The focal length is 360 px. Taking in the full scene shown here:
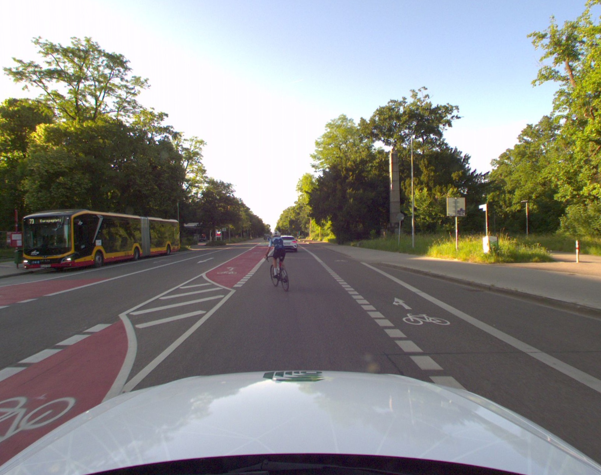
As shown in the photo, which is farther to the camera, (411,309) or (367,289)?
(367,289)

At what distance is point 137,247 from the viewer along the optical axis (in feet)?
84.0

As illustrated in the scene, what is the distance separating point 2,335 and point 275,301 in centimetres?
497

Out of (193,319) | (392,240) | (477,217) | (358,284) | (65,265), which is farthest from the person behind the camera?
(477,217)

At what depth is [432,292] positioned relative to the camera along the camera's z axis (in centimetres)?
1000

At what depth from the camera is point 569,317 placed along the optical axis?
7.00 metres

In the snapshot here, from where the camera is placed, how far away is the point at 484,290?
35.0 feet

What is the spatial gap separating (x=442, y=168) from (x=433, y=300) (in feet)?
129

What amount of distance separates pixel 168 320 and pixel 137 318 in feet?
2.06

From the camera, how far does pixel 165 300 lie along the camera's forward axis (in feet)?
27.6

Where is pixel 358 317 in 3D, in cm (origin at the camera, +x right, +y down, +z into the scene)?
(107, 149, 689)

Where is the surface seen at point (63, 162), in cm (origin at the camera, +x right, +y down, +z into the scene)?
(-2117, -660, 3127)

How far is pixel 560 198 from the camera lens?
3655 centimetres

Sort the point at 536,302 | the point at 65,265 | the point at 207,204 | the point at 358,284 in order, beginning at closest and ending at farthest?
the point at 536,302, the point at 358,284, the point at 65,265, the point at 207,204

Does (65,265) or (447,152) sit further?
(447,152)

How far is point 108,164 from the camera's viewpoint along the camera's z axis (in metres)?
33.8

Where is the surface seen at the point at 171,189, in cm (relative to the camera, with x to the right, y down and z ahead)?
(-1503, -550, 4106)

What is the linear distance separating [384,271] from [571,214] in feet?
97.6

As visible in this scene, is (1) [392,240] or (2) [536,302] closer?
(2) [536,302]

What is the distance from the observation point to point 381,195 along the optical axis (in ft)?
152

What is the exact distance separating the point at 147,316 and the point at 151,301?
1.68 m

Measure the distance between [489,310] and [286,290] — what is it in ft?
16.5

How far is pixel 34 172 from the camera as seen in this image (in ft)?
109
